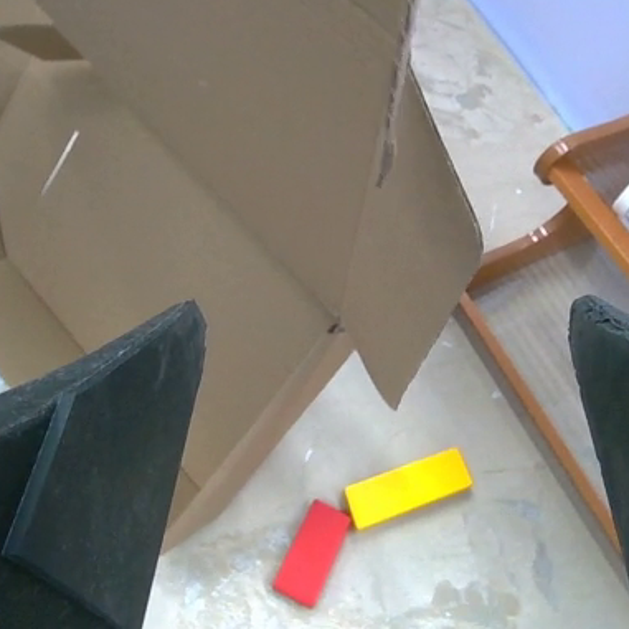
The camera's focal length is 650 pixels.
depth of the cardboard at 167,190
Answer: 41.9 centimetres or so.
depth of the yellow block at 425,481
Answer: 44.6 centimetres or so.
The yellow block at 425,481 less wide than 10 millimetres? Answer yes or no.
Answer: No.
